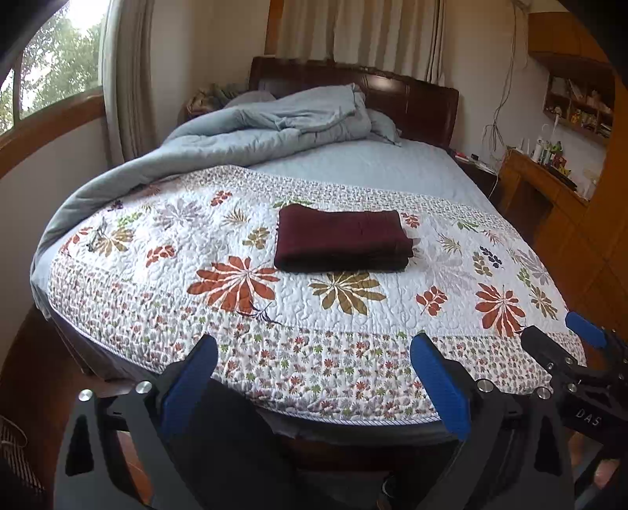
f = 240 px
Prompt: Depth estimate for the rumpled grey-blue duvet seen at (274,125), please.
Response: 1.06m

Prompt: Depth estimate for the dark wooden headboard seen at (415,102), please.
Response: 1.53m

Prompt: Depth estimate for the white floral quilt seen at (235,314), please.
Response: 0.40m

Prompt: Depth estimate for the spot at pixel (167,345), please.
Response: 0.34m

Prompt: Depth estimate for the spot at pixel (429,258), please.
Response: 0.56m

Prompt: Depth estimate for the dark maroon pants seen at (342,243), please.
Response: 0.50m

